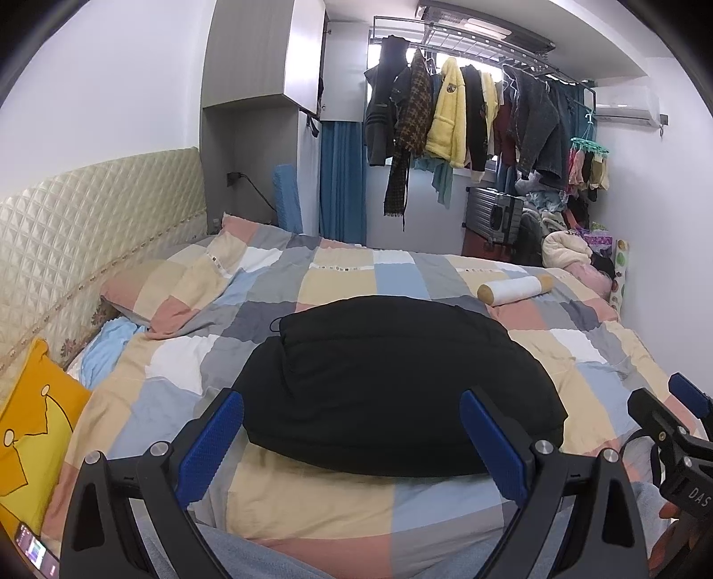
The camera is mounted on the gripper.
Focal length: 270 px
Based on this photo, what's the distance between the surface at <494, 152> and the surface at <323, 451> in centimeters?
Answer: 204.8
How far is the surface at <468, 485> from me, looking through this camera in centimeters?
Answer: 32.8
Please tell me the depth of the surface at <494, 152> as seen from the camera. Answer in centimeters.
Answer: 151.4
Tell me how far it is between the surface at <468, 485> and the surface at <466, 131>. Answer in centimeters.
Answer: 154.5
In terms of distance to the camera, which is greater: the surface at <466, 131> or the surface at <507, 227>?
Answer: surface at <507, 227>
